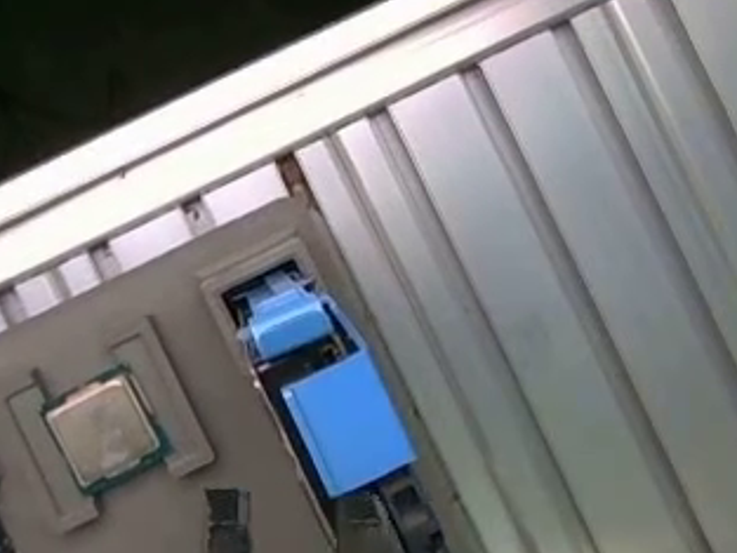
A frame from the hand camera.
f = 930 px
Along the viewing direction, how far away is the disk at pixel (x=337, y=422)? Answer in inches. 8.1in from the camera.
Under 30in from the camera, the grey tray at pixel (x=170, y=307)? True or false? True.
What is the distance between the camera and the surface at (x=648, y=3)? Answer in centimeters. Roughly 37.2cm from the viewpoint.
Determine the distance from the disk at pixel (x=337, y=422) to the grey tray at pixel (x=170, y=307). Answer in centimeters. About 15.7cm, straight-line.
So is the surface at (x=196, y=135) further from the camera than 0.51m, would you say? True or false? False.
